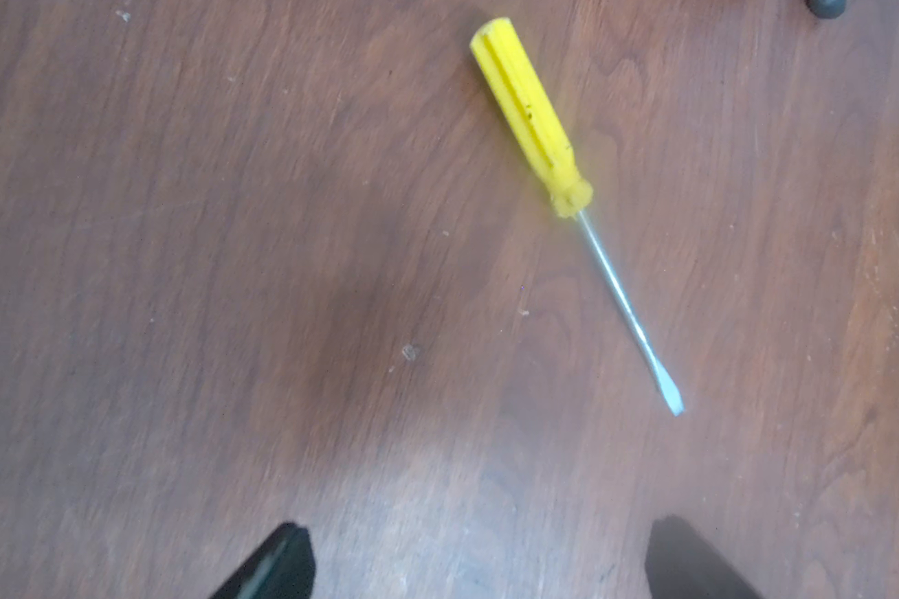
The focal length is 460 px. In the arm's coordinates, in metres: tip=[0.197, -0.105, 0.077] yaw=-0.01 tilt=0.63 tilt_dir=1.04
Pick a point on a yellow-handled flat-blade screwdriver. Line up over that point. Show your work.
Yellow-handled flat-blade screwdriver: at (497, 47)
Going straight down, the gripper lands at: (418, 437)
Error right in the image ~ 0.024 m
Error up in the image ~ 0.126 m
Image right, in the arm's axes = (cos(yaw), sin(yaw)) = (cos(-0.01), sin(-0.01)) = (1.000, -0.010)
Image up, in the arm's axes = (-sin(yaw), cos(yaw)) = (0.010, 1.000)
Move = error right * image right + error up * image up = 0.024 * (1.000, -0.010) + 0.126 * (0.010, 1.000) = (0.025, 0.126) m
Goal = tip + move = (0.197, -0.105) + (0.025, 0.126) = (0.222, 0.021) m
Length of the move = sqrt(0.025**2 + 0.126**2) = 0.128 m
Lined up before moving (within 0.02 m)? 0.128 >= 0.02, so no
